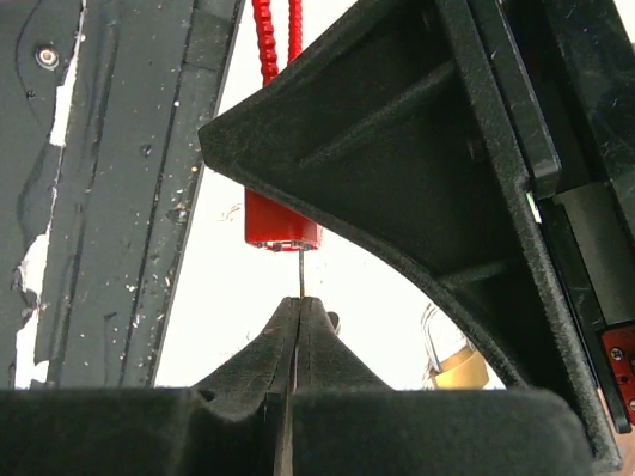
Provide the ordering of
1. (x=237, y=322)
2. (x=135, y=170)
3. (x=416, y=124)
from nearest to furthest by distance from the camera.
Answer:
(x=416, y=124)
(x=135, y=170)
(x=237, y=322)

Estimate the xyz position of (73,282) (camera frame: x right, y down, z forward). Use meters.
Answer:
(-0.164, 0.030, 0.316)

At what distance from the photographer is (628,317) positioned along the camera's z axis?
3.58 inches

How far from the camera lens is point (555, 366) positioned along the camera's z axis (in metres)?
0.085

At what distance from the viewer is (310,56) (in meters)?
0.114

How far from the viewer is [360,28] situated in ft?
0.348

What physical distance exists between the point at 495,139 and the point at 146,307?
31.0 cm

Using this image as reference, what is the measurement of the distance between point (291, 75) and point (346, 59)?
1.5 cm

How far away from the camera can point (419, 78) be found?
4.13 inches

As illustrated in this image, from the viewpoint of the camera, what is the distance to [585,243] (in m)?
0.094

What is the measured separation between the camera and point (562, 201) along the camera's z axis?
0.312ft

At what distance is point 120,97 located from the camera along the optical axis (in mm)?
298

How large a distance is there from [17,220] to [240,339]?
0.576 ft

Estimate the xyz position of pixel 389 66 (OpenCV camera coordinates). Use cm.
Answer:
(1.7, -4.0, 10.9)

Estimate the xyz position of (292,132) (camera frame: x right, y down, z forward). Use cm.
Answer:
(-0.6, -2.7, 12.1)

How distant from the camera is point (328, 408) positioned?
0.107 feet

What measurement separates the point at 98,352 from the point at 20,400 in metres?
0.338

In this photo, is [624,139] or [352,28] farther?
[352,28]

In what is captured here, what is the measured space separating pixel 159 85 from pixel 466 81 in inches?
10.44

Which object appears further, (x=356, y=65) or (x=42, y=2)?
(x=42, y=2)

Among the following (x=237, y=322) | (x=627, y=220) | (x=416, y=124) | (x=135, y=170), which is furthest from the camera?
(x=237, y=322)

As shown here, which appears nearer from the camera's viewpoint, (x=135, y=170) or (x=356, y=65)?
(x=356, y=65)

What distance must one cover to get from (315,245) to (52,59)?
0.748 ft
